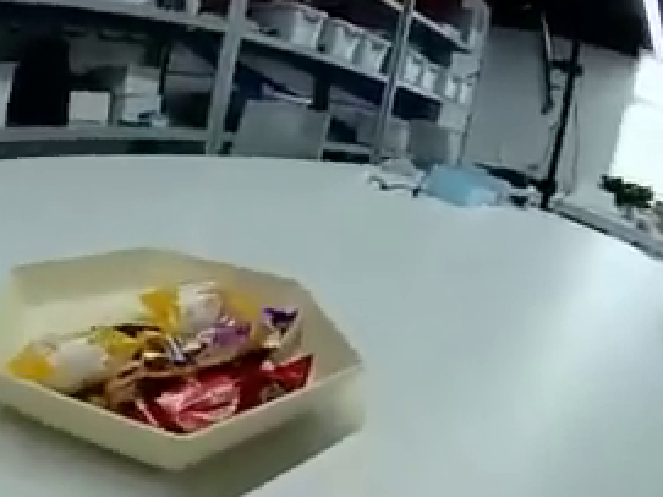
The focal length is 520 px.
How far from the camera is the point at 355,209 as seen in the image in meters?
0.883

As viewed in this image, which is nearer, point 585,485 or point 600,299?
point 585,485

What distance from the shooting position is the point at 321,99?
3727 millimetres

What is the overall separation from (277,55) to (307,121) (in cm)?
69.3

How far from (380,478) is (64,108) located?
2.393 meters

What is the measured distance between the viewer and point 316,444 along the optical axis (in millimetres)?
237

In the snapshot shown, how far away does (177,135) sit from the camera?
2.292 m

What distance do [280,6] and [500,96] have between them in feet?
10.235

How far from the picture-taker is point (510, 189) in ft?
5.016

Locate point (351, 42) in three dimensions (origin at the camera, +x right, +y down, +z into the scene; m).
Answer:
(0.133, -1.303, 3.087)

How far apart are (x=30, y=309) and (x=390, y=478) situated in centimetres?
23.2

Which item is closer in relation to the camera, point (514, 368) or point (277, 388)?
point (277, 388)

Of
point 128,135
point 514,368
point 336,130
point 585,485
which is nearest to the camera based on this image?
point 585,485

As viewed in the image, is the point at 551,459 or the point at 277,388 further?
the point at 551,459

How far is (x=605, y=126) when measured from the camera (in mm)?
4952

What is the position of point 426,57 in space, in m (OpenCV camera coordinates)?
(0.762, -1.544, 3.907)

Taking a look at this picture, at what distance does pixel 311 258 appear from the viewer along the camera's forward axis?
0.538 meters

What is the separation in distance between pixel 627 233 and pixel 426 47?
7.795ft

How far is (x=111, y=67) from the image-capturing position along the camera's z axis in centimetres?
228.1

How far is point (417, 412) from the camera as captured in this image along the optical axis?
0.284 metres

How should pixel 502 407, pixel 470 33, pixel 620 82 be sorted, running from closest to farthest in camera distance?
1. pixel 502 407
2. pixel 470 33
3. pixel 620 82

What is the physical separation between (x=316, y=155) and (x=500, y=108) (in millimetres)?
3221

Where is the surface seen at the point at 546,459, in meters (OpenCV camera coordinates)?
(0.126, 0.115, 0.260)
